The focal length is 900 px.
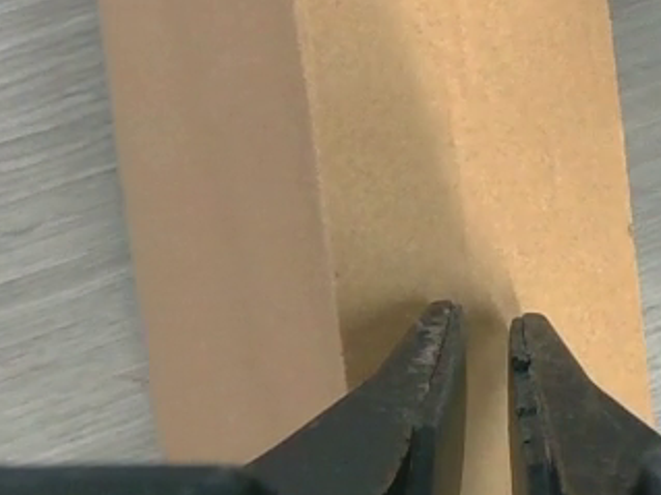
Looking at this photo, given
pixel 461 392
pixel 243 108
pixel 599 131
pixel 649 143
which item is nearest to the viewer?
pixel 461 392

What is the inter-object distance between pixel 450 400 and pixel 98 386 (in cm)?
24.0

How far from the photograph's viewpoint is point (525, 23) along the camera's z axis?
15.2cm

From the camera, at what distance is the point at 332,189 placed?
0.480 feet

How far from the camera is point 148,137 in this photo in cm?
26.9

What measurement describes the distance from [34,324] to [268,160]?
19.4 cm

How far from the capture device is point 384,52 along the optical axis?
14.8 cm

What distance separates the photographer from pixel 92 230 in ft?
1.091

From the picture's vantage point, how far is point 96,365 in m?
0.334

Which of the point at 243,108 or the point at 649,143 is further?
the point at 649,143

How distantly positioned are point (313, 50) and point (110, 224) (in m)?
0.201

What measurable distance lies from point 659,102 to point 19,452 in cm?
26.6

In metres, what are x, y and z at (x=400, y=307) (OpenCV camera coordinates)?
(0.012, 0.010, 0.147)

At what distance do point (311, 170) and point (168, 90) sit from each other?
0.097 meters

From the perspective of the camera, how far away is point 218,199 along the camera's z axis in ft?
0.665

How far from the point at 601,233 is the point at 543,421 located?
0.070 metres

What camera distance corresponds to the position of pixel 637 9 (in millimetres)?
332

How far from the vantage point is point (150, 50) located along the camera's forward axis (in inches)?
9.84

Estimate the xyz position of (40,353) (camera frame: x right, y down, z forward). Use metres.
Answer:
(-0.098, 0.036, 0.334)

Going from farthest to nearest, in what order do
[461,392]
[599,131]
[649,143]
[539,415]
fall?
[649,143], [599,131], [461,392], [539,415]

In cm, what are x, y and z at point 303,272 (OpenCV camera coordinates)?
(-0.4, 0.4, 15.7)

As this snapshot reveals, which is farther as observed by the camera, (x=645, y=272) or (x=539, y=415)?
(x=645, y=272)
